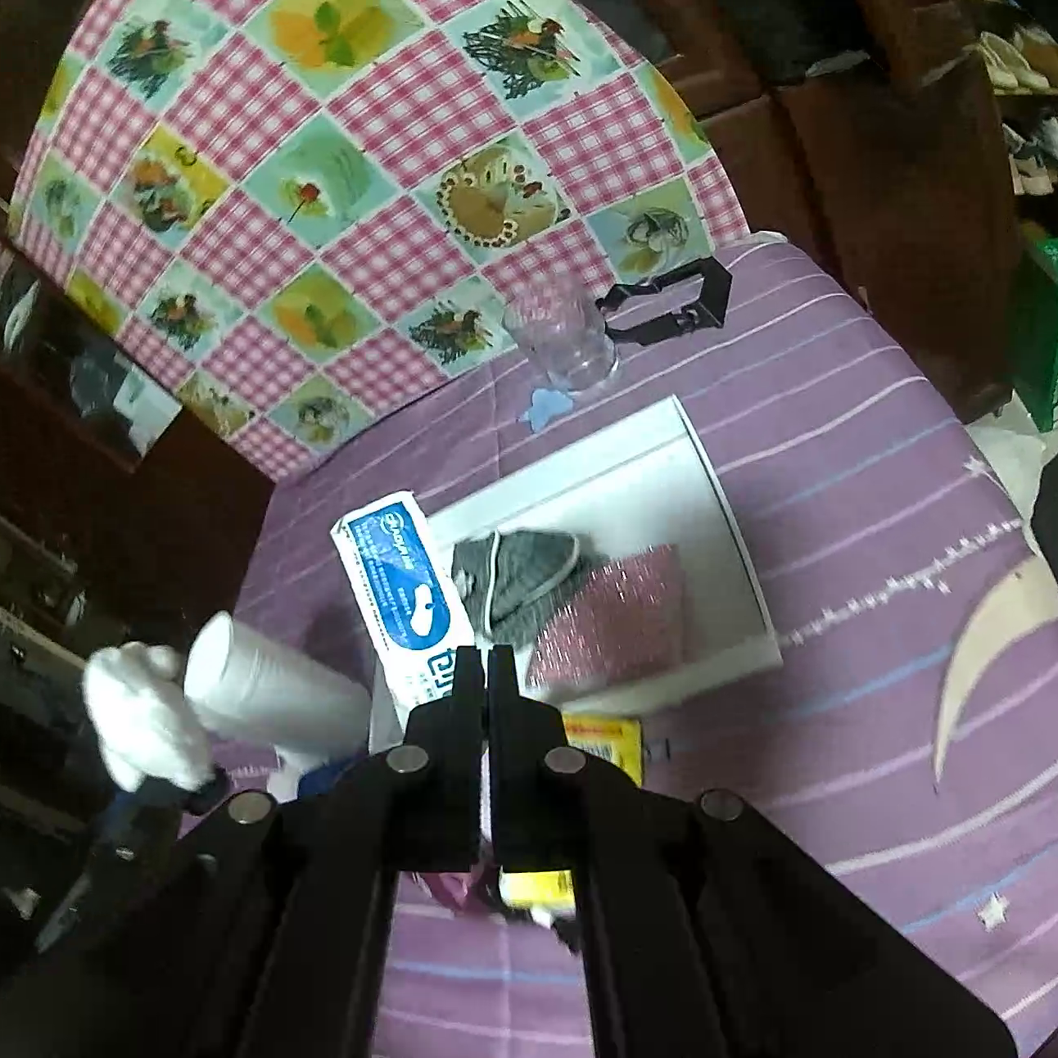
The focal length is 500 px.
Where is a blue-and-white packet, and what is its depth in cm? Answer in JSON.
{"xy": [403, 591], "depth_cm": 13.5}
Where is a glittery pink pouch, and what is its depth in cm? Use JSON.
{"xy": [608, 623], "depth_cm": 28.9}
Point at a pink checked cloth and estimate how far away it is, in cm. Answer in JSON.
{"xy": [352, 199], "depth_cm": 40.6}
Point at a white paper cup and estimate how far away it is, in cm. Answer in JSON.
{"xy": [270, 680], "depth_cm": 33.6}
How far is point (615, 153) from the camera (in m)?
0.368
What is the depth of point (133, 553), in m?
1.050
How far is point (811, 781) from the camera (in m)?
0.185
